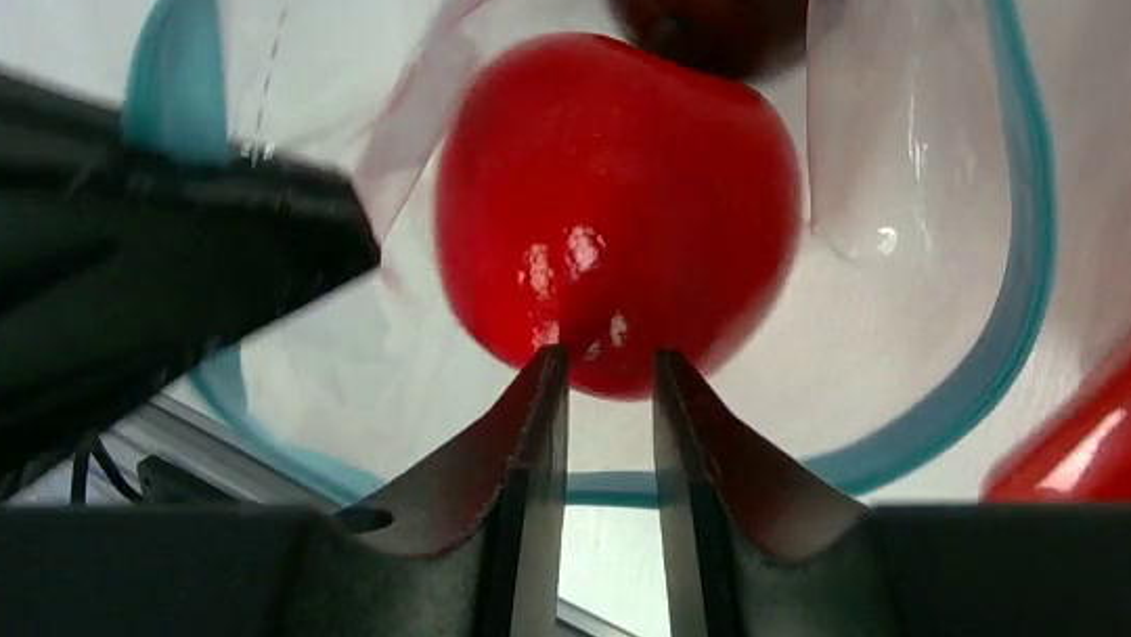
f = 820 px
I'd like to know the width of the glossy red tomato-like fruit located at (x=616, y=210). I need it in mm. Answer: 67 millimetres
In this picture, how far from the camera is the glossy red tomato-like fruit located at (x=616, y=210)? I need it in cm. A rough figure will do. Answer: 13 centimetres
